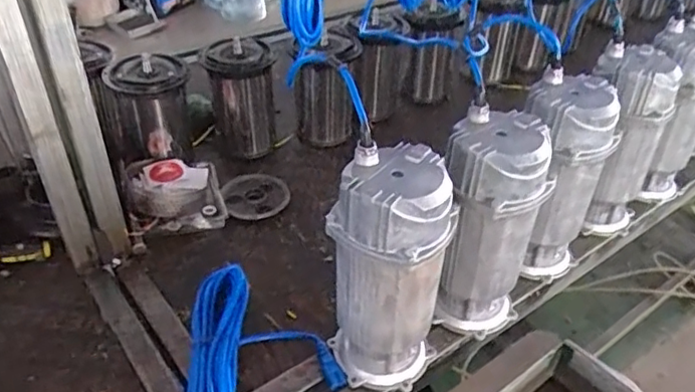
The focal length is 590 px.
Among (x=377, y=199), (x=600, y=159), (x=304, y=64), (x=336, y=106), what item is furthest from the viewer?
(x=336, y=106)

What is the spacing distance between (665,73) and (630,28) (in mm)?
1189

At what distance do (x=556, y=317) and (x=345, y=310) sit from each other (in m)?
1.40

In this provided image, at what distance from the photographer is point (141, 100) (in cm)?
98.1

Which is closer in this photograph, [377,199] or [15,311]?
[377,199]

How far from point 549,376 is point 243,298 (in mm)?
454

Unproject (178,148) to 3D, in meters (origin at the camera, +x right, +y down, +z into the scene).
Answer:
(-0.318, -0.090, 1.110)

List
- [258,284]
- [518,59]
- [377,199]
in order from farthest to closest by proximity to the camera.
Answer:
1. [518,59]
2. [258,284]
3. [377,199]

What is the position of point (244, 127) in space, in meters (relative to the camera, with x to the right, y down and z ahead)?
(-0.206, -0.138, 1.184)

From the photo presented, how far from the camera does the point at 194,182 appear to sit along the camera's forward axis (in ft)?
3.34

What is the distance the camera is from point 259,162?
1.17 m

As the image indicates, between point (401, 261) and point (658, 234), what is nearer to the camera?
point (401, 261)

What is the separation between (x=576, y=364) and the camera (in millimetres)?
836

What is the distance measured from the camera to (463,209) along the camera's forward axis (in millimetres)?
707

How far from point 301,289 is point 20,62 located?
487 mm

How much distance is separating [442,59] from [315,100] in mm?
362

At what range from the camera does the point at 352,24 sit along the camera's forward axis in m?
1.26

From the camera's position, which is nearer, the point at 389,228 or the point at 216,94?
the point at 389,228

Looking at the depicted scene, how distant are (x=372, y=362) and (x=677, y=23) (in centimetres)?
78.2

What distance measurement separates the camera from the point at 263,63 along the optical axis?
1.07 meters

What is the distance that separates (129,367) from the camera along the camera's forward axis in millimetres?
773

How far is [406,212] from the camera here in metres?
0.60

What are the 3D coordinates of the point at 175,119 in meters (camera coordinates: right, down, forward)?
(-0.308, -0.138, 1.056)
